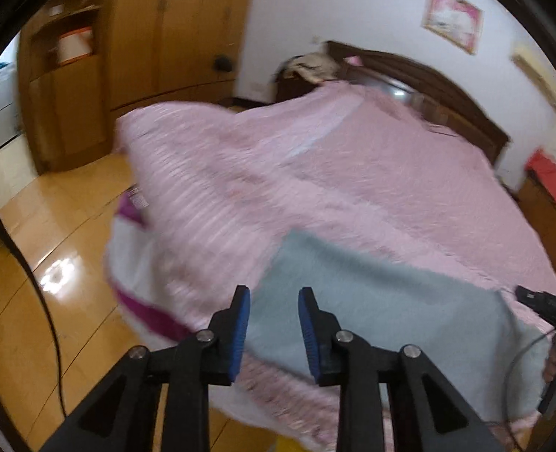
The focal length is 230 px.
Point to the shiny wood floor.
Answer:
(41, 259)

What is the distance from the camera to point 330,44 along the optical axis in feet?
5.219

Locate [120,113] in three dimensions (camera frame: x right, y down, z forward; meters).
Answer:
(-1.091, -0.805, 1.162)

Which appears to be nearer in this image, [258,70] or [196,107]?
[196,107]

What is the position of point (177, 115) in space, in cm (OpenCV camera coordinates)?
(-12.5, -14.1, 24.0)

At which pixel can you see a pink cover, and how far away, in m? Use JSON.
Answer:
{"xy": [355, 174], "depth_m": 0.381}

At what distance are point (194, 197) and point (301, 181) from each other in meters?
0.172

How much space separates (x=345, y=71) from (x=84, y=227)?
89.33 inches

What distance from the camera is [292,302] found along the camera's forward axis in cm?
17.7

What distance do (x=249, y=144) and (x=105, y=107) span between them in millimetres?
1440

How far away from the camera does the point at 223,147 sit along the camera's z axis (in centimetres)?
28.3

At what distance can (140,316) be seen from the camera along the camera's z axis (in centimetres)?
24.4

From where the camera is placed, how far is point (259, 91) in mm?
2199

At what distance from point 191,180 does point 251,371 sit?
17.8cm

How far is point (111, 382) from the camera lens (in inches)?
1.76

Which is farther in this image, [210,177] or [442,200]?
[442,200]

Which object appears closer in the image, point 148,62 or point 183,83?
point 148,62

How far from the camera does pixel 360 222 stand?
0.913 feet

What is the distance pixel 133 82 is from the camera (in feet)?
3.638
